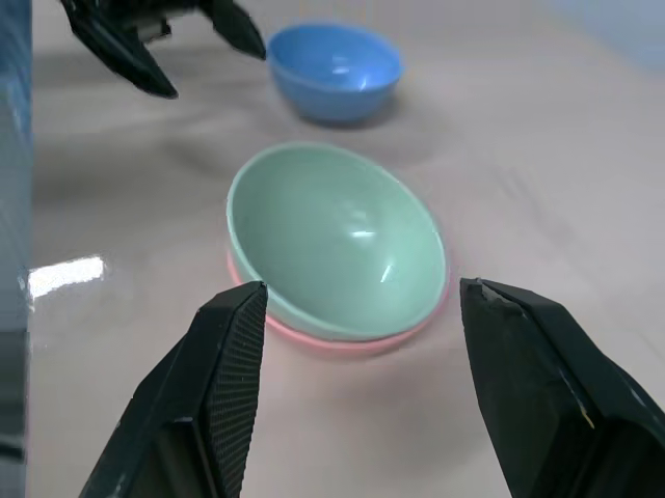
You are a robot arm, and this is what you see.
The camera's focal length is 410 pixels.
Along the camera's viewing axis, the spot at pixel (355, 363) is ten inches out.
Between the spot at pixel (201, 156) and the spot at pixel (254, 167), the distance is five inches.
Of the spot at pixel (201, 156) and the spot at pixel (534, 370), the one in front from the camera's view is the spot at pixel (534, 370).
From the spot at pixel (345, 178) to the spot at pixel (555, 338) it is nine inches.
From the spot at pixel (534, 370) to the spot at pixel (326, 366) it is eight inches.
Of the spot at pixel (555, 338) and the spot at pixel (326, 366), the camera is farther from the spot at pixel (326, 366).
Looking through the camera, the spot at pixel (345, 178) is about twelve inches away.
